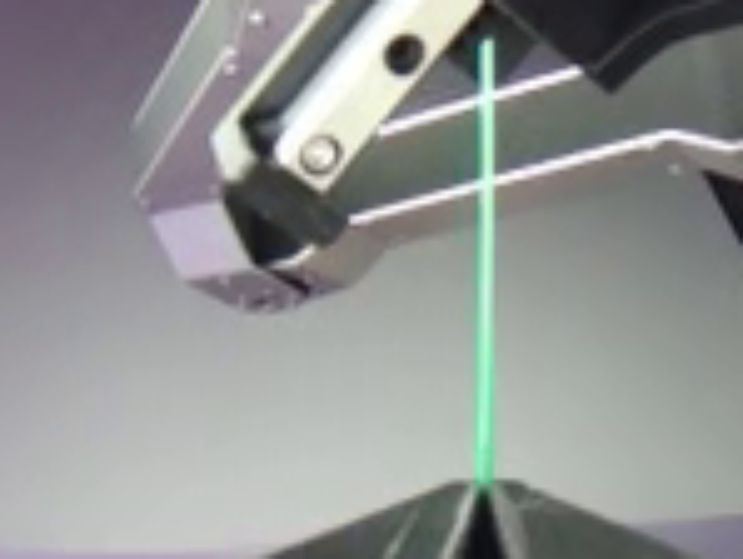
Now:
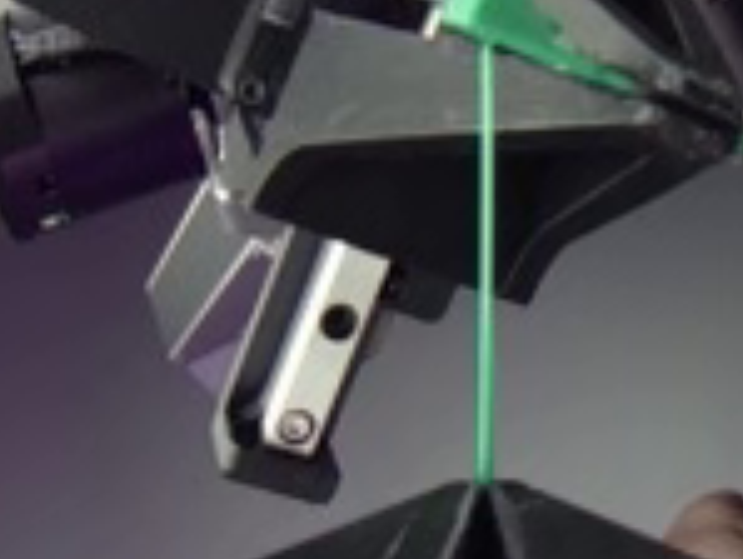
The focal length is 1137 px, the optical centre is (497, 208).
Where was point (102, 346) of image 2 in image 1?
[1, 141]
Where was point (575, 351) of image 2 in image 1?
[451, 321]
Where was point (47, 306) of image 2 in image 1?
out of view
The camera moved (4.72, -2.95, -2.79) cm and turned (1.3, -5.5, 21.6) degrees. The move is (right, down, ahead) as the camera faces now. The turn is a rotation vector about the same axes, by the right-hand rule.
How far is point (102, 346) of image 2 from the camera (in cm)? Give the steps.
In image 1: (1, 141)
Lens distortion: too large to triangulate
Depth by eye: about 185.3 cm
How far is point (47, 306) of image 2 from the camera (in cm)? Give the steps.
In image 1: out of view, so can't triangulate
Depth by eye: about 193.0 cm
